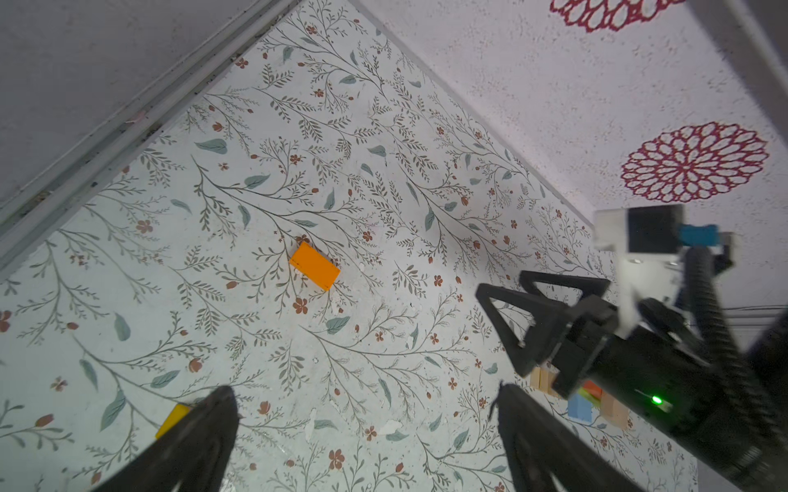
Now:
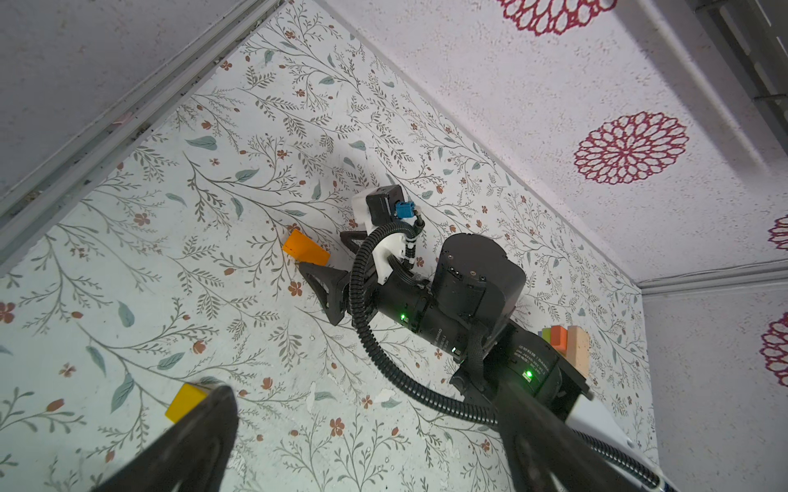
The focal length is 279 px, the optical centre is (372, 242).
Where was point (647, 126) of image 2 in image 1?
[716, 138]
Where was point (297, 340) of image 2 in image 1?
[299, 362]
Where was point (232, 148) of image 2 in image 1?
[243, 152]
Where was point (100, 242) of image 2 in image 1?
[101, 250]
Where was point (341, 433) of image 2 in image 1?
[340, 467]
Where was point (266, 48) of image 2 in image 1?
[285, 44]
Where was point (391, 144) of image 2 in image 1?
[414, 150]
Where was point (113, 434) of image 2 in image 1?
[100, 454]
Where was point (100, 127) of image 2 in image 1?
[112, 127]
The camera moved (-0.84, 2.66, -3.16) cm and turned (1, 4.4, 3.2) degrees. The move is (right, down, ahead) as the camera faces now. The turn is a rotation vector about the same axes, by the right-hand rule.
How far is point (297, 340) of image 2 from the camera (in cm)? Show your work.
Same point in image 1: (299, 362)
Lens distortion: small, but non-square pixels can throw off triangulation
Depth by eye ≈ 34.1 cm
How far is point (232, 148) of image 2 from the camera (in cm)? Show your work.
Same point in image 1: (243, 152)
Lens distortion: small
Without the rotation = (243, 152) rotated by (-1, -4.4, -3.2) degrees = (212, 162)
Parallax in x = 212 − 232 = -20 px
Pixels from centre = 212 − 372 = -160 px
Depth = (focal length × move right − pixels from centre × move ahead) ÷ parallax = (279 × (-0.84) − (-160) × (-3.16)) ÷ (-20) = (-234.36 − 505.6) ÷ (-20) = -739.96 ÷ (-20) = 37.0 cm
